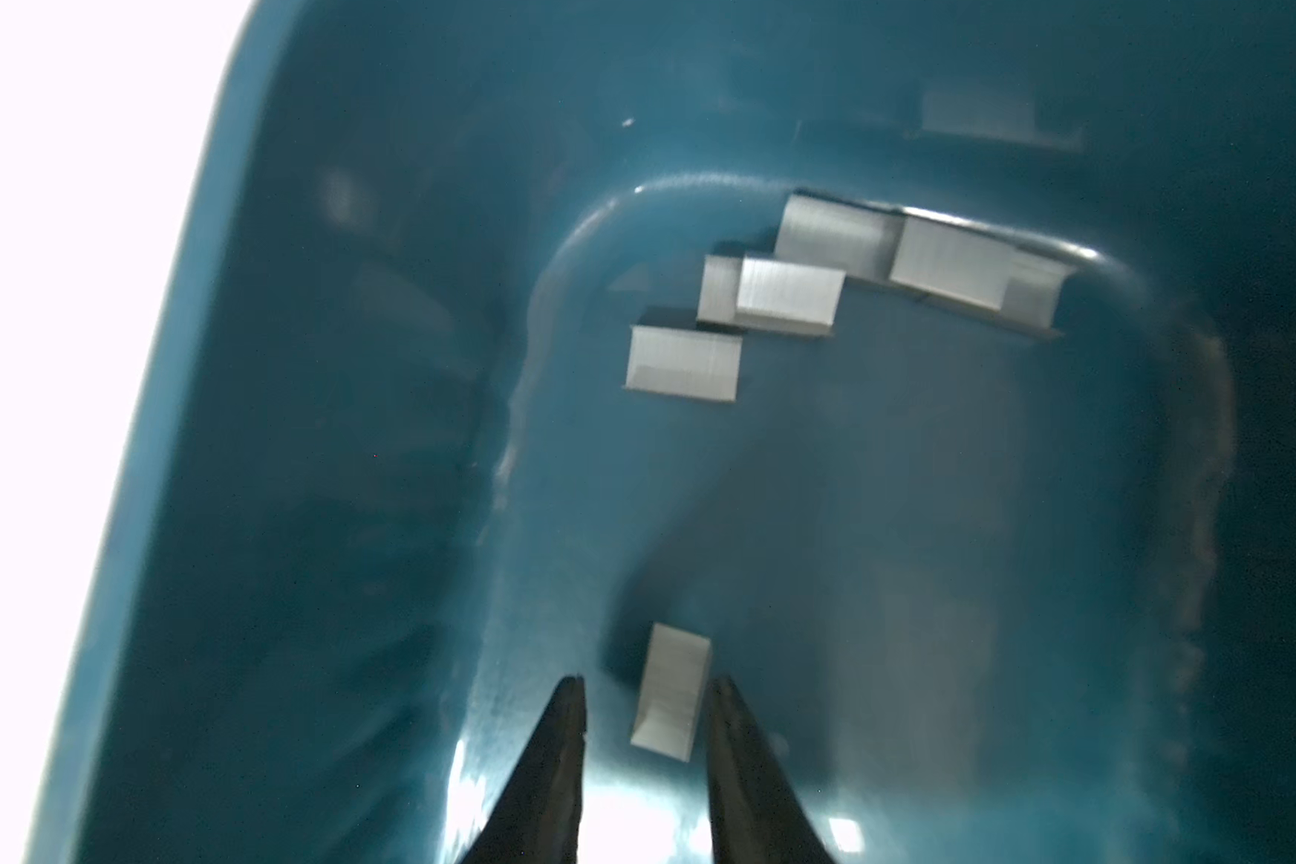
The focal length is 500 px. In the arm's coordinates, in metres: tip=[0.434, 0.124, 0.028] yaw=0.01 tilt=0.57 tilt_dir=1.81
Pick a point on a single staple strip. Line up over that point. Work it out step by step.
Single staple strip: at (672, 691)
Going straight down, the gripper lands at: (648, 674)
Error right in the picture ≈ 0.005 m
Error up in the picture ≈ -0.003 m
Picture right, in the arm's axes = (cos(yaw), sin(yaw)) = (cos(0.01), sin(0.01)) = (1.000, 0.010)
Picture up, in the arm's axes = (-sin(yaw), cos(yaw)) = (-0.010, 1.000)
Move = error right · picture right + error up · picture up = 0.005 · (1.000, 0.010) + (-0.003) · (-0.010, 1.000) = (0.005, -0.003) m
Target = tip + move = (0.434, 0.124) + (0.005, -0.003) = (0.439, 0.121) m
Length of the move = √(0.005² + (-0.003)²) = 0.006 m
Lined up before the move (within 0.02 m)? 0.006 < 0.02, so yes
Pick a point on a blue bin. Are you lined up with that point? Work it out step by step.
Blue bin: at (336, 455)
Going straight down, the gripper lands at: (648, 674)
Error right in the picture ≈ -0.038 m
Error up in the picture ≈ 0.043 m
Picture right, in the arm's axes = (cos(yaw), sin(yaw)) = (cos(0.01), sin(0.01)) = (1.000, 0.010)
Picture up, in the arm's axes = (-sin(yaw), cos(yaw)) = (-0.010, 1.000)
Move = error right · picture right + error up · picture up = -0.038 · (1.000, 0.010) + 0.043 · (-0.010, 1.000) = (-0.038, 0.043) m
Target = tip + move = (0.434, 0.124) + (-0.038, 0.043) = (0.396, 0.167) m
Length of the move = √((-0.038)² + 0.043²) = 0.057 m
Lined up (within 0.02 m)? 0.057 ≥ 0.02, so no
